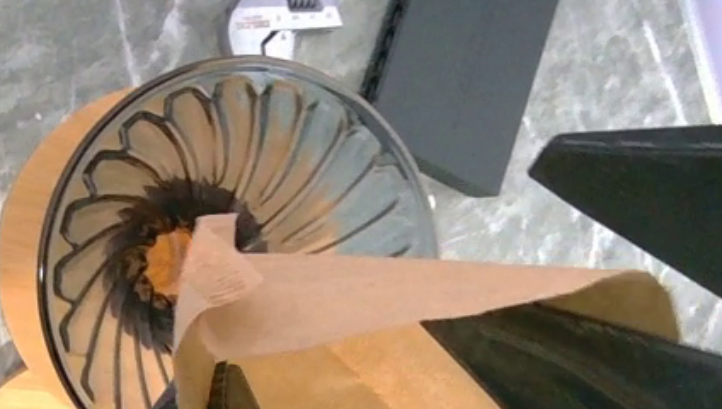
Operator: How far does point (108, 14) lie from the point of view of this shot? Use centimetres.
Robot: About 36.6 centimetres
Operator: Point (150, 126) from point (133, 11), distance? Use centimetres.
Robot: About 22.1 centimetres
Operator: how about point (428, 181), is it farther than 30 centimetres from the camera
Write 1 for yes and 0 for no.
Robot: 1
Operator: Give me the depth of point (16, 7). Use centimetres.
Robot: About 34.2 centimetres
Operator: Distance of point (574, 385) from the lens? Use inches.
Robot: About 5.1 inches
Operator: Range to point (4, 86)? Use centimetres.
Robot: About 33.8 centimetres
